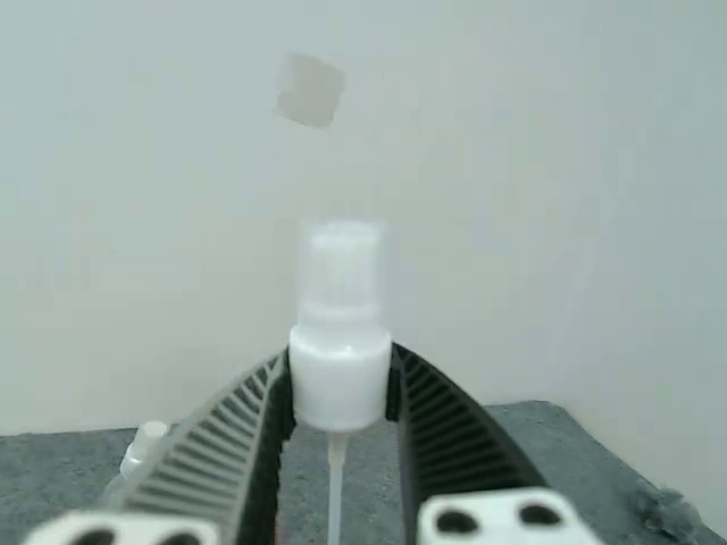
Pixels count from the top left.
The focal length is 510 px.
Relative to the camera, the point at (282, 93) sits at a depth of 0.46 metres.
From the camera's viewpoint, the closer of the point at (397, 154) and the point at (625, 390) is the point at (397, 154).
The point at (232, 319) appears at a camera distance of 0.55 metres.
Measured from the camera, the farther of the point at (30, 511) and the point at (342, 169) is the point at (342, 169).
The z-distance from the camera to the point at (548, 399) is 0.81 metres.
